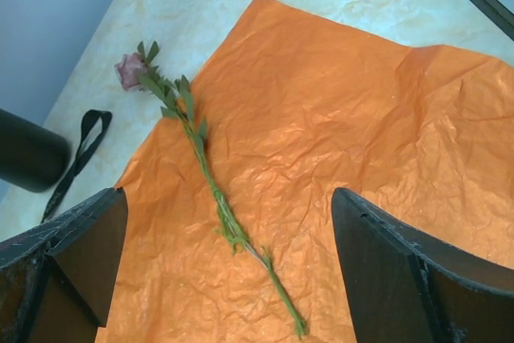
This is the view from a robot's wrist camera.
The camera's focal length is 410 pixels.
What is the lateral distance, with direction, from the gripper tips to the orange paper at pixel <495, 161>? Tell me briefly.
Around 8.0 inches right.

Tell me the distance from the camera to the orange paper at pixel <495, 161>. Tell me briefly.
Looks like 12.4 inches.

